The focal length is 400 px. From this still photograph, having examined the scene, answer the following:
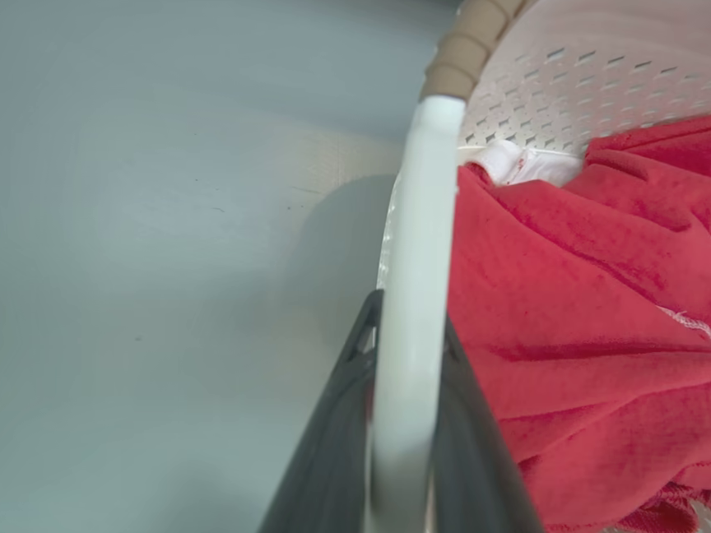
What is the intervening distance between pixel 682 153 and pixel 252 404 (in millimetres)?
244

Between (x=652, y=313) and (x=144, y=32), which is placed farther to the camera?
(x=144, y=32)

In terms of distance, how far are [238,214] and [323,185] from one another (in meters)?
0.046

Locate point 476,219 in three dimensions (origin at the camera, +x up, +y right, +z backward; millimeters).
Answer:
(18, 47, -151)

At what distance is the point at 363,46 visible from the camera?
0.214 meters

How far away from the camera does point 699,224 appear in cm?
15.0

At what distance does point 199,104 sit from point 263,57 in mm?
39

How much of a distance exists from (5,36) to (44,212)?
78 millimetres

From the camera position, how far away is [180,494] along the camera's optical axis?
208 millimetres

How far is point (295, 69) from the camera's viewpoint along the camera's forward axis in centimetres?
21.0

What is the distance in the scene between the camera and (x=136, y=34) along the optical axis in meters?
0.197

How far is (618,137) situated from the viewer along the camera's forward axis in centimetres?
17.9

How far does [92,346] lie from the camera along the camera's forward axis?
20.1 cm

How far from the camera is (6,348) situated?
19.4cm

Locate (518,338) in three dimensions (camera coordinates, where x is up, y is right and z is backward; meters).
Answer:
(-0.027, 0.061, -0.144)

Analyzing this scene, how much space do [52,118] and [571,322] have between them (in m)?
0.240

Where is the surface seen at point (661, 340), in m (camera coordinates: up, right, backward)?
(-0.029, 0.118, -0.140)

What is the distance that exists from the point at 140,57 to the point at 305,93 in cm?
7.7

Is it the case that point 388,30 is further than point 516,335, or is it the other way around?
point 388,30

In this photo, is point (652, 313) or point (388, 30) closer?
point (652, 313)

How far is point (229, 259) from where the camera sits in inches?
8.30
